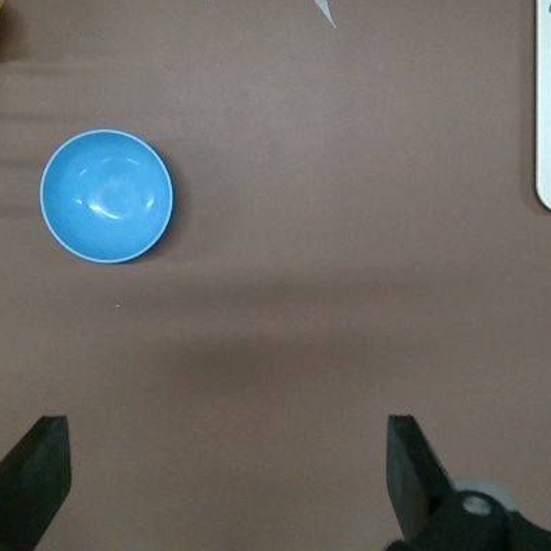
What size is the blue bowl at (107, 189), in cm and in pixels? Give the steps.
Real size ~ 13.5 cm
Opposite edges: (59, 148), (154, 244)
Apparent size = sqrt((154 - 59)**2 + (244 - 148)**2) = 135 px
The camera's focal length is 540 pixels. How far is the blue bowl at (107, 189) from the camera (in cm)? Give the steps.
Distance = focal length * real size / apparent size = 540 * 13.5 / 135 = 54.0 cm
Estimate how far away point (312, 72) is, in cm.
57.9
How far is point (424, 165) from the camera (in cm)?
58.6
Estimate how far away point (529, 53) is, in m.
0.57
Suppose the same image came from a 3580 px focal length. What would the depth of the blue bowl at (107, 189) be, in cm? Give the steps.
Distance = focal length * real size / apparent size = 3580 * 13.5 / 135 = 358.0 cm
